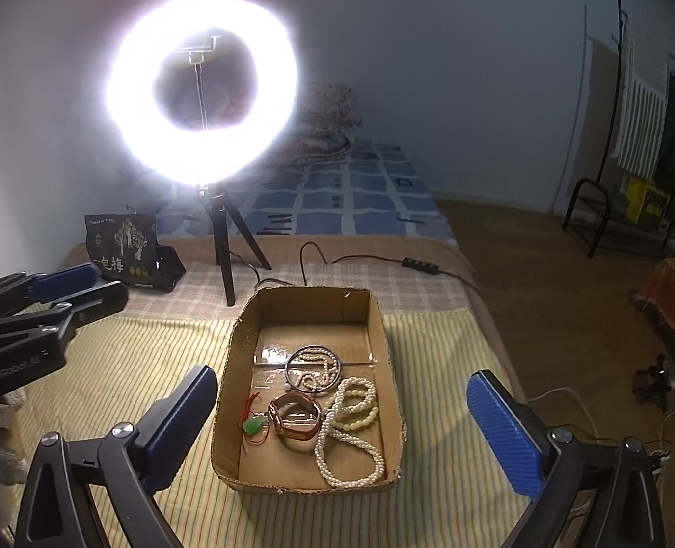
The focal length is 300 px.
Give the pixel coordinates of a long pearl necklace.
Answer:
(351, 457)

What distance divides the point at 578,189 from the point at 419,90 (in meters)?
1.095

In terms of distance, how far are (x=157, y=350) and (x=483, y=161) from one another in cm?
184.1

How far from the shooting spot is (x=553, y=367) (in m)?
0.751

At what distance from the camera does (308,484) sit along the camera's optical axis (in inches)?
9.85

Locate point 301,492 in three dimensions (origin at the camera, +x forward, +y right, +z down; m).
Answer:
(0.199, -0.030, 0.179)

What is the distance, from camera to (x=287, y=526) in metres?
0.216

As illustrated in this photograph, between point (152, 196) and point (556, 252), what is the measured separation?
1.909 meters

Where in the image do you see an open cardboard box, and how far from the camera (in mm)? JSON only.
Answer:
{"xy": [237, 355], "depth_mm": 336}

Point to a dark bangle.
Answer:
(289,366)

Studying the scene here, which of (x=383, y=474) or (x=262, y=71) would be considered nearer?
(x=383, y=474)

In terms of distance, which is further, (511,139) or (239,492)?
(511,139)

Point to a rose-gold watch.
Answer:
(294, 424)

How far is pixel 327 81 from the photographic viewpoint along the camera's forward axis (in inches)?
53.96

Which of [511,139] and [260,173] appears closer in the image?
[260,173]

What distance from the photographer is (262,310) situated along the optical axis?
421 millimetres

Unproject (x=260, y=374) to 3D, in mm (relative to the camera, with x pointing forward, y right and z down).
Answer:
(364, -99, 129)

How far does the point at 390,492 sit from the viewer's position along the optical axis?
9.73 inches

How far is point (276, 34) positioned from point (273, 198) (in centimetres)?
60.9

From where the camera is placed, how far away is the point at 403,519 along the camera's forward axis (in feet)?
0.726

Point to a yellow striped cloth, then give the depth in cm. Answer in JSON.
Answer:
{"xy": [140, 360], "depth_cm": 37.1}

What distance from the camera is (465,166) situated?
63.66 inches
